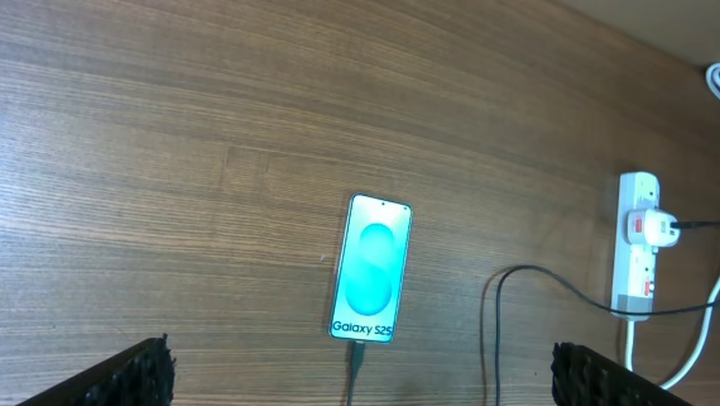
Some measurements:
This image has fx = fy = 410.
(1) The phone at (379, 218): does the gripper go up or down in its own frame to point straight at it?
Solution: down
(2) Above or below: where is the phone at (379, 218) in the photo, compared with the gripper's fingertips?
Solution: above
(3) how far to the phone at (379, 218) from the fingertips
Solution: about 33.2 centimetres
